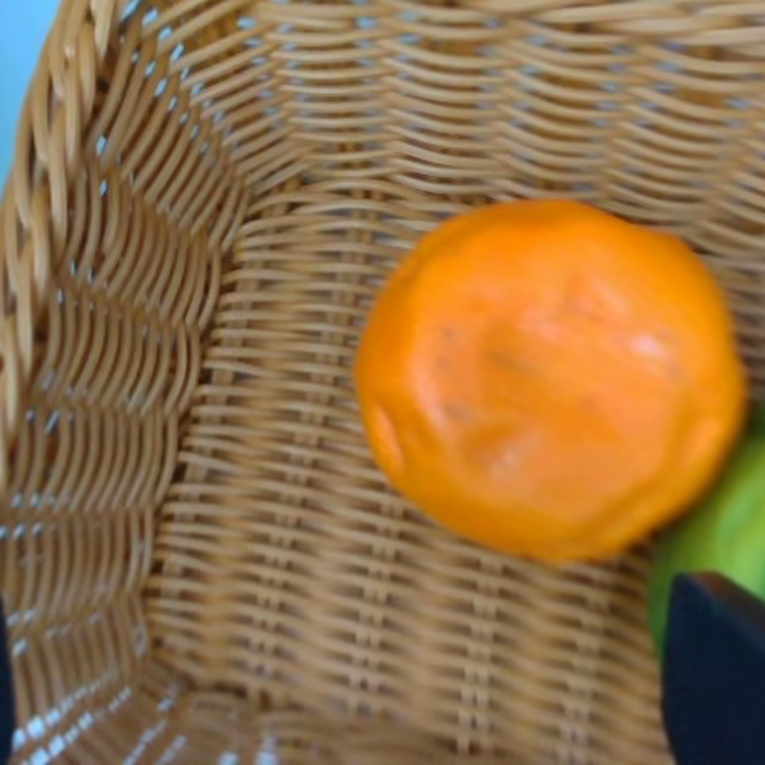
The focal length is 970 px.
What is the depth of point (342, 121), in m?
0.218
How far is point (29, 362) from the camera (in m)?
0.177
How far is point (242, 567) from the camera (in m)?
0.232
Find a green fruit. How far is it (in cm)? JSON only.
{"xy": [756, 507], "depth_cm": 17.8}
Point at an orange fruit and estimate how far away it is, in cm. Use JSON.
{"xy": [546, 380], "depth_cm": 17.5}
